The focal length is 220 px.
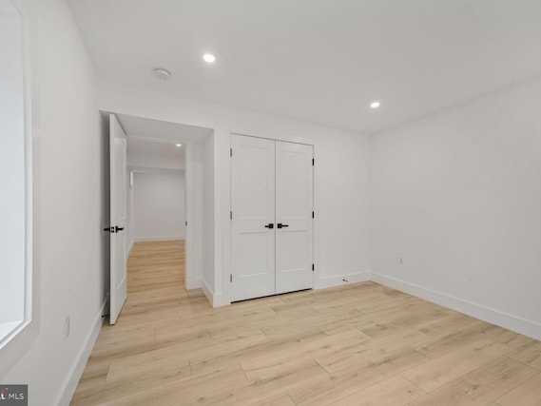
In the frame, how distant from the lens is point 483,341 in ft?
6.61

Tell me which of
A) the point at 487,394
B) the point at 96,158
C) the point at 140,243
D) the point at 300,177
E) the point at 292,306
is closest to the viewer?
the point at 487,394

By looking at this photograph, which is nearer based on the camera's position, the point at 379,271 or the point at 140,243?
the point at 379,271

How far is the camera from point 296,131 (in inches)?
124

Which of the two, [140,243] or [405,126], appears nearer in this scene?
[405,126]

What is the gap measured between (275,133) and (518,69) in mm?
2368

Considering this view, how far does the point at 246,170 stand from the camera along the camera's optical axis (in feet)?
9.27

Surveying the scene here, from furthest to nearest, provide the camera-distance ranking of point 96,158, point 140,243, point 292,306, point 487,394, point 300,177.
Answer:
point 140,243, point 300,177, point 292,306, point 96,158, point 487,394

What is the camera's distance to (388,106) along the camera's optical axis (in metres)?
2.73

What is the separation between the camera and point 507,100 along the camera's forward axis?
7.45 feet

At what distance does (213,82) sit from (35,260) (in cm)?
197

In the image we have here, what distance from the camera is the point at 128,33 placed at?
157 centimetres

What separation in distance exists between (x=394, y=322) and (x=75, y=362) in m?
2.72

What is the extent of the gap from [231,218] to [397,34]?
2.28 metres

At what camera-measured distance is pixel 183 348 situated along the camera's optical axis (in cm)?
184

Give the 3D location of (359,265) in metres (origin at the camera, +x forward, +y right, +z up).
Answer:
(3.65, 1.46, -1.03)

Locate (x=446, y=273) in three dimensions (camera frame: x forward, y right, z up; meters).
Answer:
(2.74, 2.15, -0.86)

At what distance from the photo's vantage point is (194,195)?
3.30 metres

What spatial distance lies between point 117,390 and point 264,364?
978 millimetres

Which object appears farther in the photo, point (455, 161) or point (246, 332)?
point (455, 161)

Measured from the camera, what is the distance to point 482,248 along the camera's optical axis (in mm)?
2450

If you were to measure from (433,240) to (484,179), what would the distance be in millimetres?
894

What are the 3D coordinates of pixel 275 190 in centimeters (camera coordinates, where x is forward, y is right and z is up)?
(300, 6, 17)
